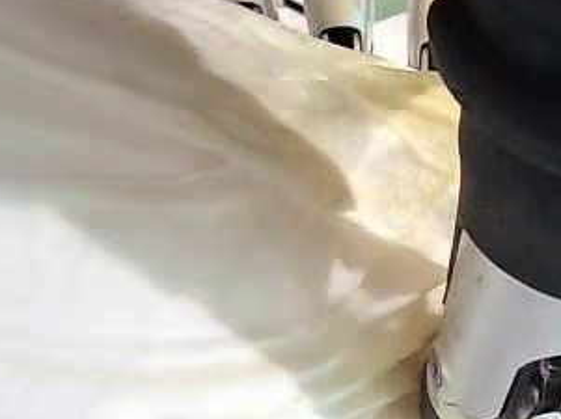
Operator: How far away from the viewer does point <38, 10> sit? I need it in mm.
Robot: 127
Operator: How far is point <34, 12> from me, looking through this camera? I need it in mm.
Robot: 127
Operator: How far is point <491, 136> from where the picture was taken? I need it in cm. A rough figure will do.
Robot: 6
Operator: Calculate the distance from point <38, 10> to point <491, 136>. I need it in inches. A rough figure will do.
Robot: 4
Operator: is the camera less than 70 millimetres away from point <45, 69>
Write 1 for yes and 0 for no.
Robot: 0
